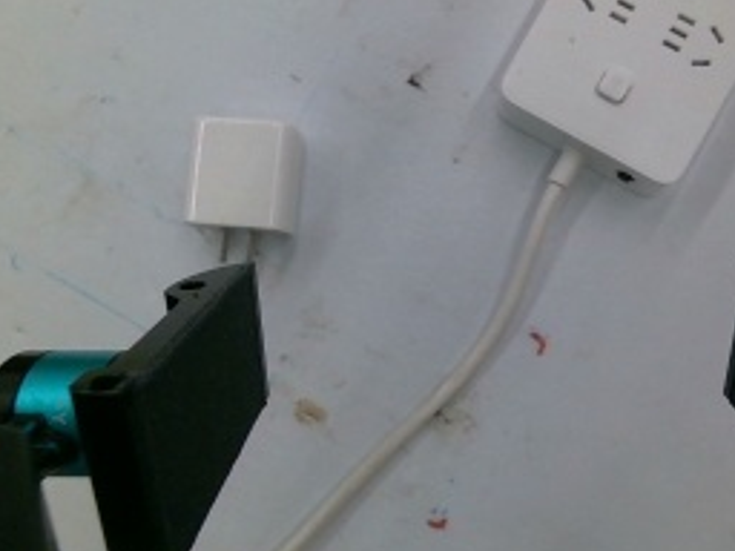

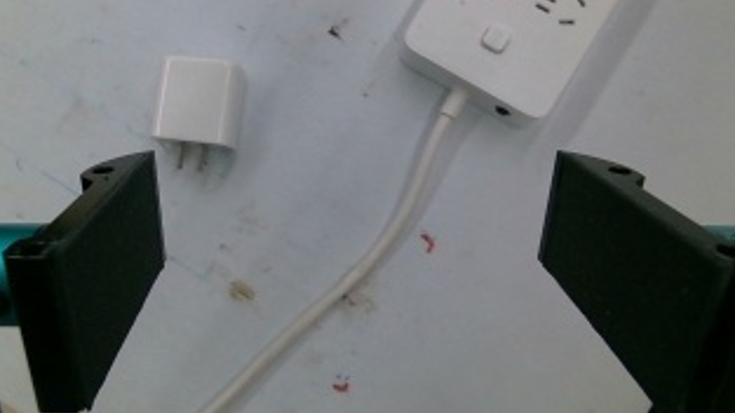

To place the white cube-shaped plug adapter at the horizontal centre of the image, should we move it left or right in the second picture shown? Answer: Right.
